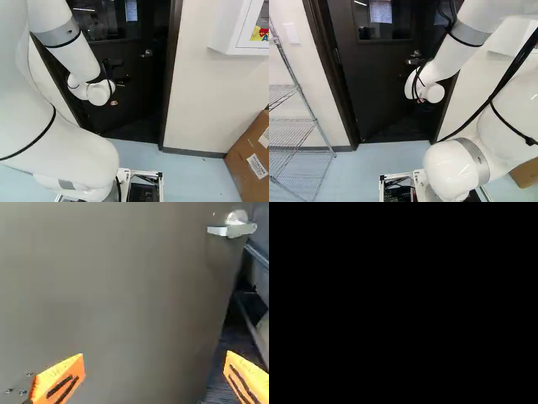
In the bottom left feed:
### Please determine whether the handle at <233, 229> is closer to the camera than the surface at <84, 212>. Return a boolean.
False

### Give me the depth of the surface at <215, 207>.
Roughly 53.9 centimeters.

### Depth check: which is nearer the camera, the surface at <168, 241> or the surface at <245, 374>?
The surface at <245, 374>, I think.

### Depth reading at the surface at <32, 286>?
It's about 46.0 centimeters away.

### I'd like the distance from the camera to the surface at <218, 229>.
It's about 52.8 centimeters away.

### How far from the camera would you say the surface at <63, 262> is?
About 46.1 centimeters.

